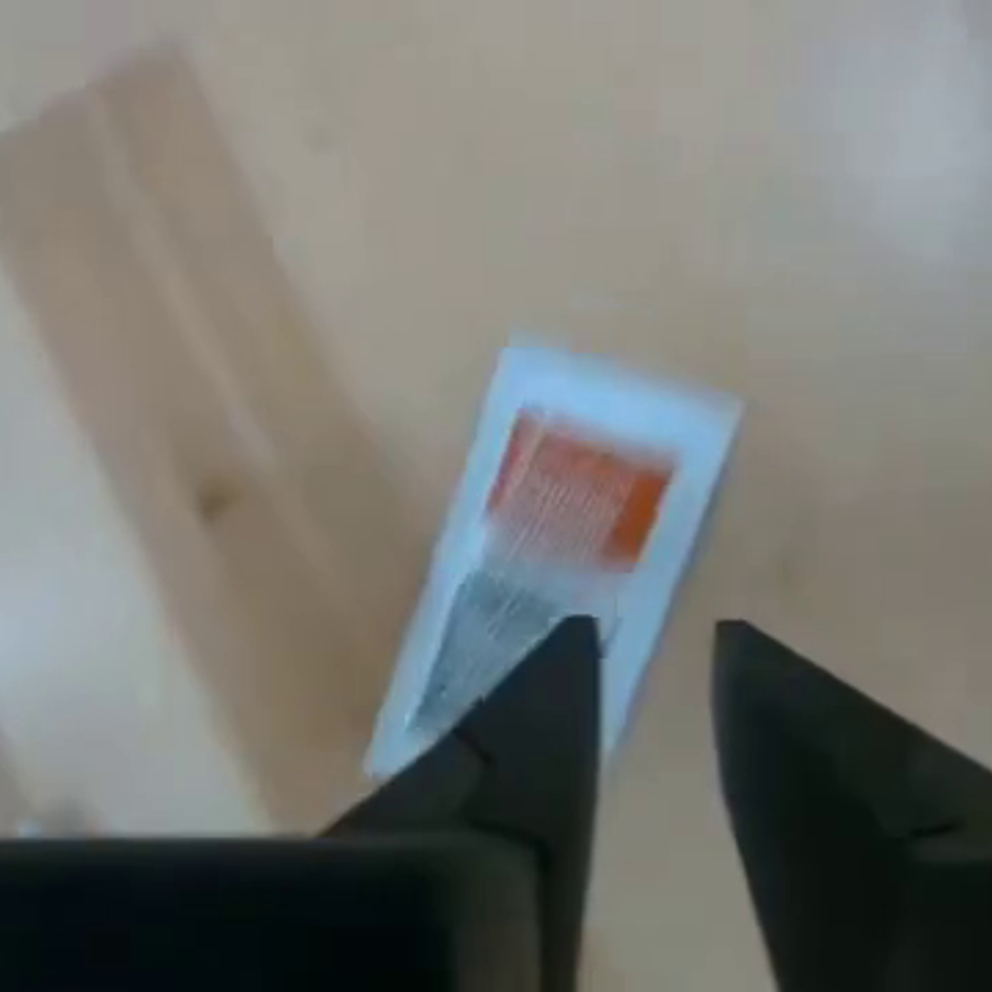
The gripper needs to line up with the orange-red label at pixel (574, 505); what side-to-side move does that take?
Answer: Left: 1.0 cm
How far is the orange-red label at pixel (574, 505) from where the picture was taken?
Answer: 11.6 cm
